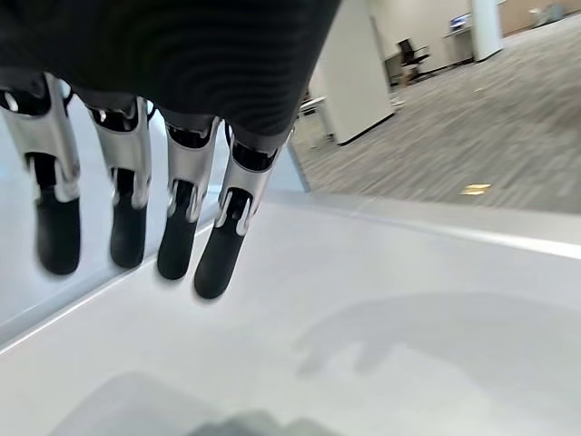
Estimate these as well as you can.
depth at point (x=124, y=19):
0.042 m.
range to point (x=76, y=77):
0.051 m.
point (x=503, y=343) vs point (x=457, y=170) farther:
Point (x=457, y=170).
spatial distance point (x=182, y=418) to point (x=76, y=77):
0.174 m.
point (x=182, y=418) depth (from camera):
0.163 m.
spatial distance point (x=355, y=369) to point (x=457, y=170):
1.387 m.
